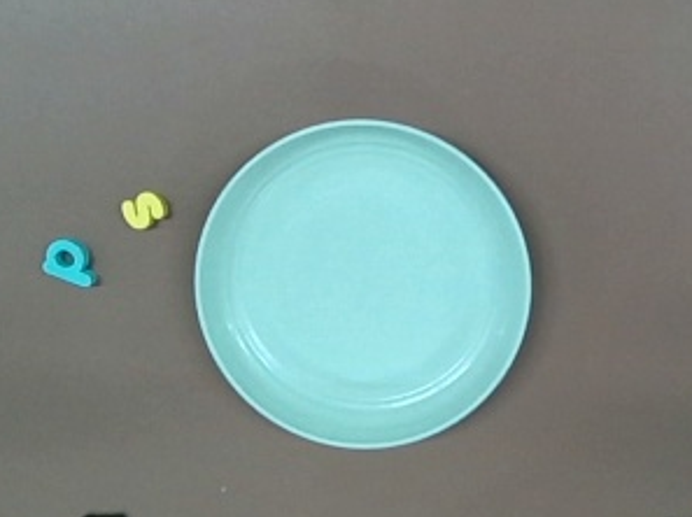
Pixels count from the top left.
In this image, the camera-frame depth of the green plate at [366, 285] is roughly 55.8 cm.
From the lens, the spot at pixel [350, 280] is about 55.9 cm away.
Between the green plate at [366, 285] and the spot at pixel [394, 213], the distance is 4.8 cm.
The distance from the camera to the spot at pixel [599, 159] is 52.6 cm.
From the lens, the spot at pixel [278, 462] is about 59.4 cm away.
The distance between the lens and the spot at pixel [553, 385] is 55.6 cm.
